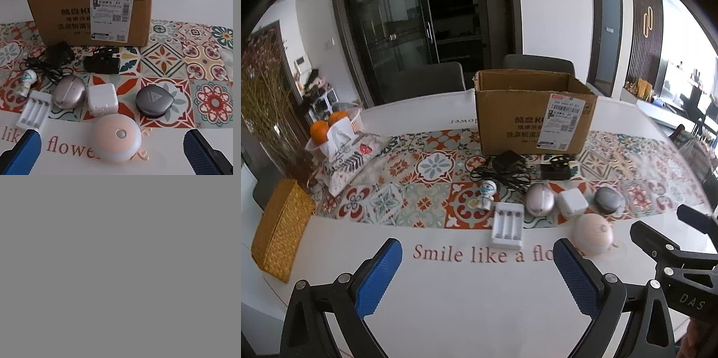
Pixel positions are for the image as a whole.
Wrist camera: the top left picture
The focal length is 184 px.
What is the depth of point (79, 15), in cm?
32.6
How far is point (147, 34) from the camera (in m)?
0.353
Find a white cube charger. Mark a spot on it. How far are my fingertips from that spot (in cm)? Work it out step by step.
Where the fingertips would meet: pixel (113, 130), depth ≈ 12.9 cm
White cube charger: pixel (102, 101), depth ≈ 27.3 cm
Forward = object depth - fingertip depth = 27.3 - 12.9 = 14.4 cm
Right of the fingertips ≈ -1.5 cm
Down from the fingertips ≈ -0.4 cm
Straight-line distance = sqrt(forward^2 + right^2 + down^2) = sqrt(14.4^2 + (-1.5)^2 + (-0.4)^2) = 14.5 cm
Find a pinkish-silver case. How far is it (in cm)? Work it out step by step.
Location: (69, 95)
Edges: (61, 109), (77, 76)
Apparent size = sqrt((77 - 61)^2 + (109 - 76)^2) = 37 px
Real size ≈ 6.1 cm
Distance = focal length * real size / apparent size = 184 * 6.1 / 37 = 30.3 cm
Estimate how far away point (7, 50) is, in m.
0.418
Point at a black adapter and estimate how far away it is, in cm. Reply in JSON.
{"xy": [58, 53], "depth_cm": 34.4}
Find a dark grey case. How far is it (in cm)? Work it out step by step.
Location: (153, 102)
Edges: (138, 91), (167, 111)
Apparent size = sqrt((167 - 138)^2 + (111 - 91)^2) = 35 px
Real size ≈ 5.6 cm
Distance = focal length * real size / apparent size = 184 * 5.6 / 35 = 29.4 cm
